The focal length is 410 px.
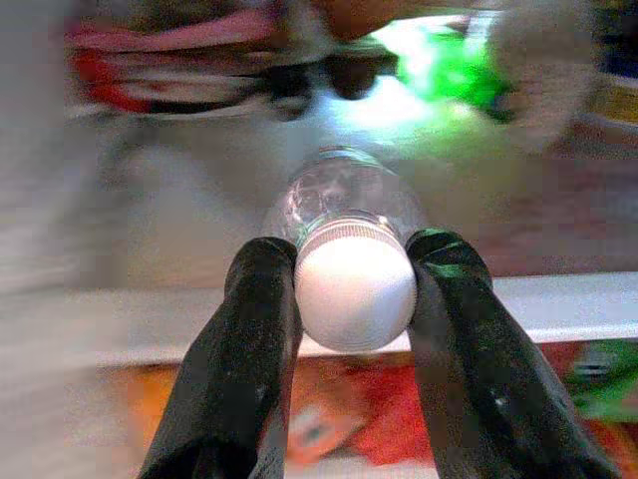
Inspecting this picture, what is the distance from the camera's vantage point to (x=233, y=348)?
6.2 centimetres

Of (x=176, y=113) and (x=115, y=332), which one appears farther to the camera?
(x=176, y=113)

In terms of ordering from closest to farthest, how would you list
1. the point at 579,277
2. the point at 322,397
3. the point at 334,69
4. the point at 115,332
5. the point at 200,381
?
the point at 200,381 < the point at 115,332 < the point at 579,277 < the point at 322,397 < the point at 334,69

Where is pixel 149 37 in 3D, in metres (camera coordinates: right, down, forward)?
(-0.134, -0.154, 0.313)

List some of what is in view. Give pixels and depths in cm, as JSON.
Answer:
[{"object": "white cap", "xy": [351, 255], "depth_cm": 8.5}]

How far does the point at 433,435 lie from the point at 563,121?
0.338 meters

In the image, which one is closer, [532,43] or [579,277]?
[579,277]

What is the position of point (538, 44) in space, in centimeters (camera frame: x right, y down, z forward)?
(17.3, -15.5, 32.6)

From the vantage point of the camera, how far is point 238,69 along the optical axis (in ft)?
1.075

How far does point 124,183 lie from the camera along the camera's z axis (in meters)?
0.284

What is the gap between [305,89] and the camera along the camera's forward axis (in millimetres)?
331

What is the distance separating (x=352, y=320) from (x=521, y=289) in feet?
0.483

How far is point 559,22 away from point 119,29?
0.349m

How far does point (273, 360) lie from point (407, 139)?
311 millimetres

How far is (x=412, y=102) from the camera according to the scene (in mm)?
401

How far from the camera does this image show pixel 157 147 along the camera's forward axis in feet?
1.058

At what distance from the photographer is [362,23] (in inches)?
13.08

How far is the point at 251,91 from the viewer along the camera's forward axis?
333mm
